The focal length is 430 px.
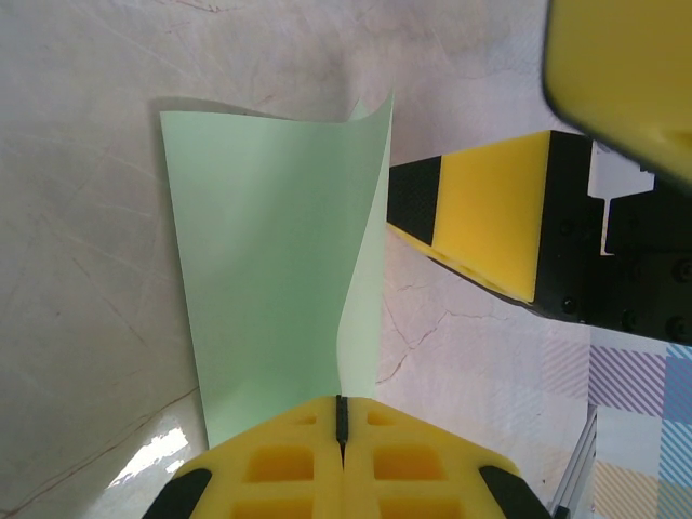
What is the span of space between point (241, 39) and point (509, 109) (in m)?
0.199

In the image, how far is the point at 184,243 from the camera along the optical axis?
95mm

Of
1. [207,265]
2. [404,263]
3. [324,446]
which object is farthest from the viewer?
[404,263]

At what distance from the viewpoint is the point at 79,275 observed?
7.9 cm

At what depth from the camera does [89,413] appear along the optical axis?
8.1 cm

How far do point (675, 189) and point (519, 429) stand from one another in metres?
0.240

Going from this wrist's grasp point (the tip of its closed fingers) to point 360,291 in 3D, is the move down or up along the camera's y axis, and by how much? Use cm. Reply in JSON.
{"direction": "up", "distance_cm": 2.5}

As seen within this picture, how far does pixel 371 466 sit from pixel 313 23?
0.116 metres

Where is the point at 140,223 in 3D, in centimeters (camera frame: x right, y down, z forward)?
(-4.1, -0.8, 8.7)

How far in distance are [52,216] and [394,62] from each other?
0.125 metres

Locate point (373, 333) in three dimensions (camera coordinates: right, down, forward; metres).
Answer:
(0.012, 0.026, 0.152)

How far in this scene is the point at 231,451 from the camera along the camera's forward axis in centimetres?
6.7

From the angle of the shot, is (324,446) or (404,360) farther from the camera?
(404,360)

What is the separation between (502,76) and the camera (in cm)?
24.0

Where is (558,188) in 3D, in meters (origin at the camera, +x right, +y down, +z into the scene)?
(0.072, -0.024, 0.139)

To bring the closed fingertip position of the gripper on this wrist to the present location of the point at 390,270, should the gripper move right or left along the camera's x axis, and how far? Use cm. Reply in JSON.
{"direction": "right", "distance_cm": 1.9}

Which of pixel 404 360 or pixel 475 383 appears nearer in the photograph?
pixel 404 360

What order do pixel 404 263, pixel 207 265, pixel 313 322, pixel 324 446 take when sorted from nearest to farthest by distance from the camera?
pixel 324 446 → pixel 207 265 → pixel 313 322 → pixel 404 263

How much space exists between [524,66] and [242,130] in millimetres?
239

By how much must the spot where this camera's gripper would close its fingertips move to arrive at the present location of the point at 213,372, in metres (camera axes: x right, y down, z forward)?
(-0.031, -0.008, 0.010)

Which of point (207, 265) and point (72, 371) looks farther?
point (207, 265)

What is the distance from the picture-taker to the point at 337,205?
133mm

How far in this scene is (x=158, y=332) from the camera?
9.1 cm

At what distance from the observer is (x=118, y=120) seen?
82mm

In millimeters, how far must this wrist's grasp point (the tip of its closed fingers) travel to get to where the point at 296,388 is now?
34

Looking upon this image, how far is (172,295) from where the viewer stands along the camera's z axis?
3.67 inches

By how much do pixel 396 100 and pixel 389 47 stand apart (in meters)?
0.018
